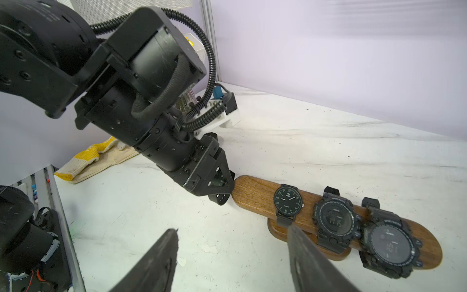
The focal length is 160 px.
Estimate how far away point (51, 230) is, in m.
0.343
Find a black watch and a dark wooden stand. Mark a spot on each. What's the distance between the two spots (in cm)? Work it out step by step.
Black watch: at (287, 198), depth ≈ 23.9 cm
Dark wooden stand: at (253, 191), depth ≈ 26.1 cm
Offset across the image ≈ 4.7 cm
Depth offset = 26.1 − 23.9 = 2.2 cm
Total distance = √(offset across the image² + depth offset²) = √(4.7² + 2.2²) = 5.2 cm
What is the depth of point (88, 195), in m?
0.407
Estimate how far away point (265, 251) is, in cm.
27.4
